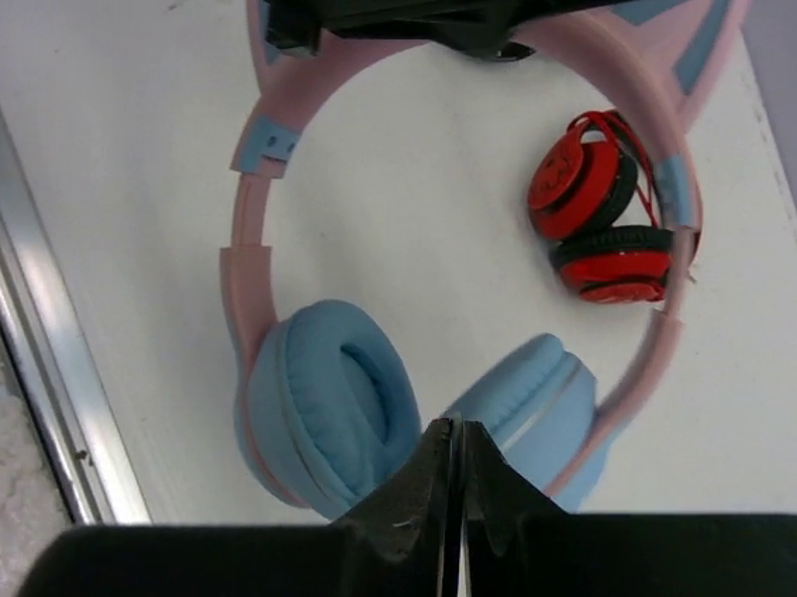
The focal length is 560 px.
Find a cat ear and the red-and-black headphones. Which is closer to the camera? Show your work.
Cat ear: at (683, 38), depth ~ 17.1 cm
Red-and-black headphones: at (583, 186), depth ~ 40.8 cm
Comparison: 17.1 < 40.8
Answer: cat ear
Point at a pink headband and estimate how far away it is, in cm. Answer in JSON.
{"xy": [583, 45], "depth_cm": 17.4}
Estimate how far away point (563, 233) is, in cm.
42.7
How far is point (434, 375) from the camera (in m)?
0.42
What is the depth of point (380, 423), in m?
0.24
